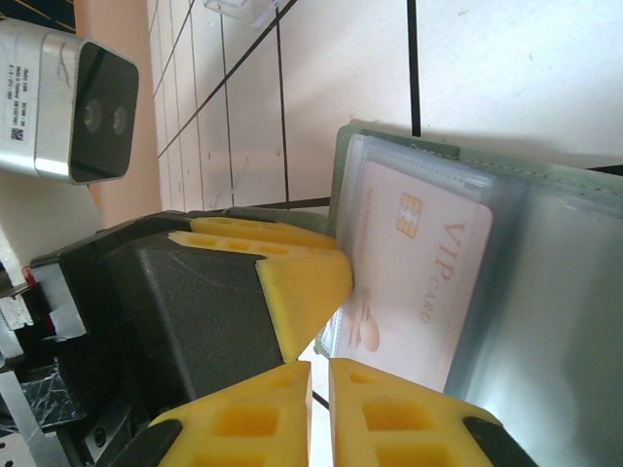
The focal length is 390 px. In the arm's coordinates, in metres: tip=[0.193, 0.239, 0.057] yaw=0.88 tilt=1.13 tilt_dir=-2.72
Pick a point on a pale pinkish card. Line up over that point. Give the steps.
Pale pinkish card: at (421, 237)
Spot straight below the gripper: (426, 353)
Error right in the picture ≈ 0.000 m
Error up in the picture ≈ 0.033 m
Picture right, in the arm's axes = (cos(yaw), sin(yaw)) = (cos(0.88), sin(0.88)) = (0.637, 0.771)
Picture up, in the arm's axes = (-sin(yaw), cos(yaw)) = (-0.771, 0.637)
Move = error right * picture right + error up * picture up = 0.000 * (0.637, 0.771) + 0.033 * (-0.771, 0.637) = (-0.025, 0.021) m
New position = tip + move = (0.193, 0.239) + (-0.025, 0.021) = (0.168, 0.260) m
Distance to move = sqrt((-0.025)^2 + 0.021^2) = 0.033 m
Lined up before moving (within 0.02 m)? 0.033 >= 0.02, so no
